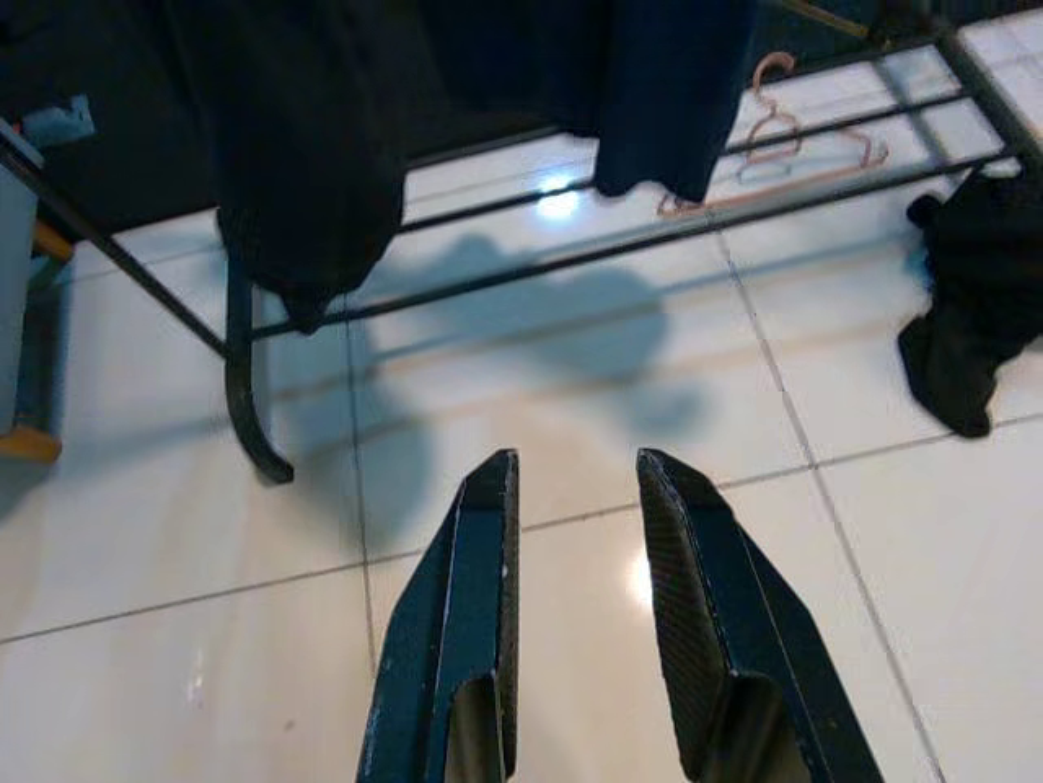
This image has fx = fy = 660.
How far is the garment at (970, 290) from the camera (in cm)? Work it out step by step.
Actual span ≈ 32.0 cm
Opposite edges: (970, 176), (970, 436)
Apparent span = 436 − 176 = 260 px
Distance = focal length × actual span / apparent span = 660 × 32.0 / 260 = 81.2 cm
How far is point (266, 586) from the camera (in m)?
0.84
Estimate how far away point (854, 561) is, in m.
0.76
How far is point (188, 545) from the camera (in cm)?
86.7
